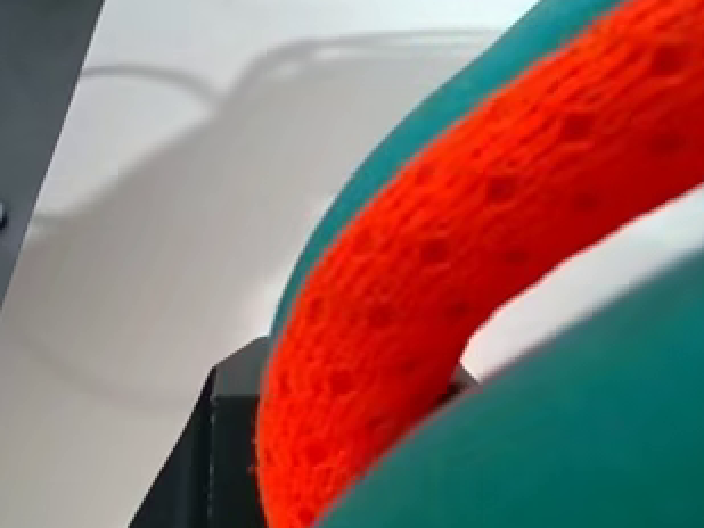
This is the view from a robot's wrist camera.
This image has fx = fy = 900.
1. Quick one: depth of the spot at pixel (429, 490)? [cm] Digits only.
5.5
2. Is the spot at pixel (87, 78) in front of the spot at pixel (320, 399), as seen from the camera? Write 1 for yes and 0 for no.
0
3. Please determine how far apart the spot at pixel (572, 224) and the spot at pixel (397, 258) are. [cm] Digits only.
1.1
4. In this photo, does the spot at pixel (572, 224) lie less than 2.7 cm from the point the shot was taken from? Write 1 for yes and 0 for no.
0
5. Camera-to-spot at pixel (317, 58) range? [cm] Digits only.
39.2
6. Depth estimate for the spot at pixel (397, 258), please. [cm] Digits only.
5.7
